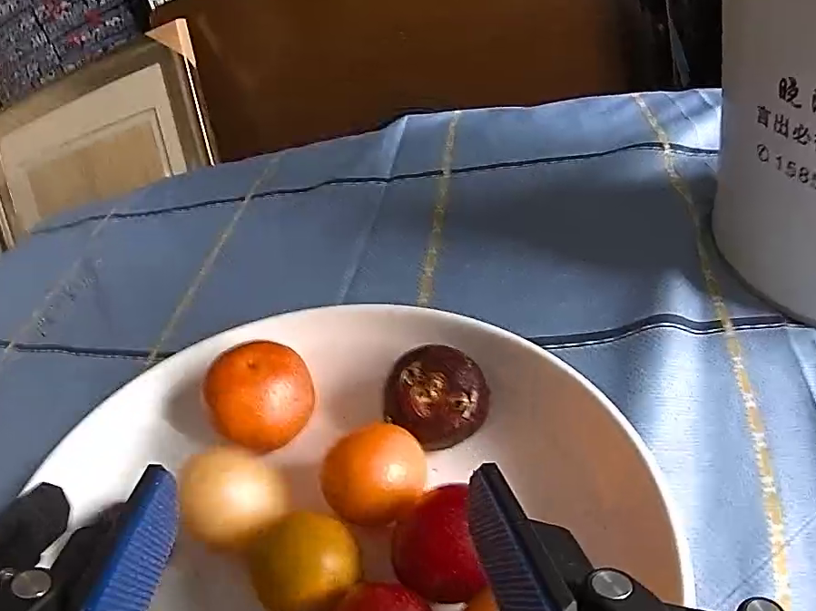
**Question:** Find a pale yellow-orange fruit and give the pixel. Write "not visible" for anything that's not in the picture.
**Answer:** (232, 498)

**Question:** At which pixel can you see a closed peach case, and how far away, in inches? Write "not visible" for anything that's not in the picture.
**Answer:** not visible

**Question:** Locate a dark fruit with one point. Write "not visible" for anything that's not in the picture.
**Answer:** (438, 396)

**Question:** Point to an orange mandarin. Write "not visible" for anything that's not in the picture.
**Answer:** (258, 392)

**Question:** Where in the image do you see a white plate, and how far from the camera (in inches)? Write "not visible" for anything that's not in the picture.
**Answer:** (604, 432), 6.5 inches

